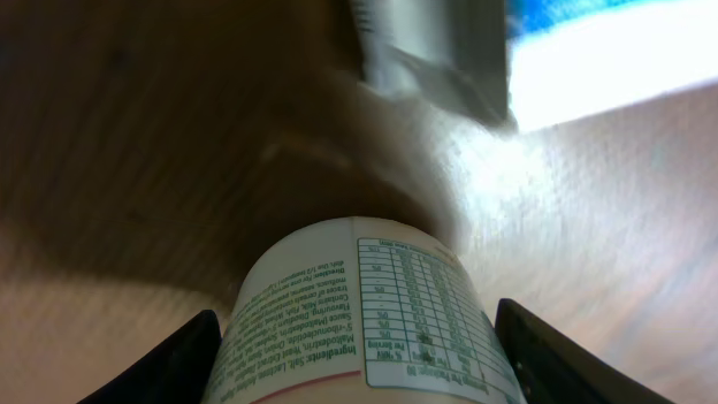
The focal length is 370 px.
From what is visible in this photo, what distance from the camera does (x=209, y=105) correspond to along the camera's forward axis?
3.24 inches

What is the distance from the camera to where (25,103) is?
0.255 ft

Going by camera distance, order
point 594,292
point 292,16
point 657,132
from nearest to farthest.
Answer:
point 292,16, point 657,132, point 594,292

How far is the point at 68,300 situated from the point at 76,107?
2.31 inches

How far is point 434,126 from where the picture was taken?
3.59 inches

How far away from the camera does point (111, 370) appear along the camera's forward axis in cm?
12.0

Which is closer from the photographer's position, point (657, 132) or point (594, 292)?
point (657, 132)

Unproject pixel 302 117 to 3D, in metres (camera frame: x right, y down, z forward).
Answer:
(-0.013, -0.019, 0.086)

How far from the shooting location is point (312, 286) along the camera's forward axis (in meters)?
0.08

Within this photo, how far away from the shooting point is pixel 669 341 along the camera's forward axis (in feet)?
0.48

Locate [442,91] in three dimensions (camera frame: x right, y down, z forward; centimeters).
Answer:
(1.9, -2.6, 8.7)

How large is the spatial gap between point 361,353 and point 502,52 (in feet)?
0.23

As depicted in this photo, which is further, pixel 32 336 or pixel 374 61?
pixel 32 336

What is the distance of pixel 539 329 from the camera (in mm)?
78

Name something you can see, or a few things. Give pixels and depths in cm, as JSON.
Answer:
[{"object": "small white tub", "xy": [361, 297], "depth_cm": 7.1}]

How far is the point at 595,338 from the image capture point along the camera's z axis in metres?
0.14

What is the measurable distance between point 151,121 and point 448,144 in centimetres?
7.0

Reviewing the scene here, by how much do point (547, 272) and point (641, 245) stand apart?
3.1cm
